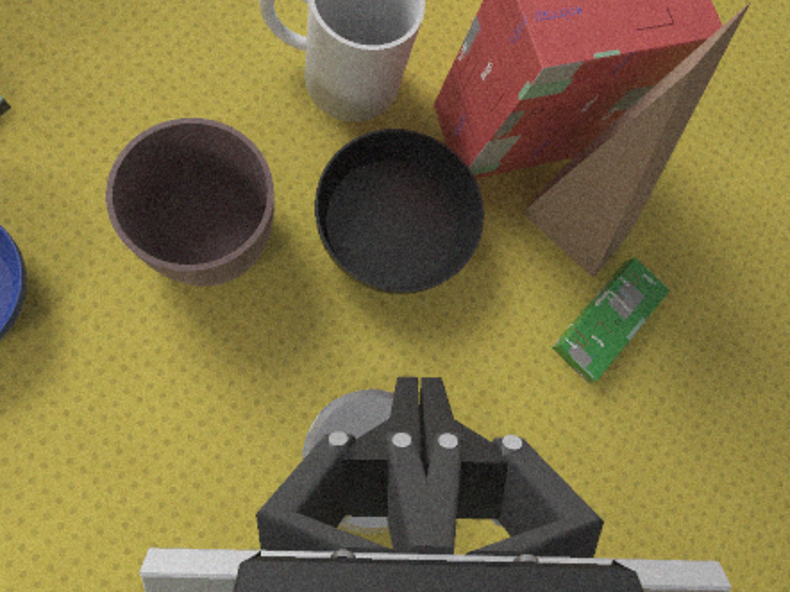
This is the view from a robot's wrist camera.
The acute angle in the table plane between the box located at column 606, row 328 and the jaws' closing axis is 47 degrees.
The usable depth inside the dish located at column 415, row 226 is 33 mm.
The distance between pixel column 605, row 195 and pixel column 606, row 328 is 108 mm.
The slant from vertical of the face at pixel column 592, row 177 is 0 degrees.
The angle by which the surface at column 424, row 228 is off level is 0 degrees.
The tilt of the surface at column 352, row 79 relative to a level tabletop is 90 degrees.
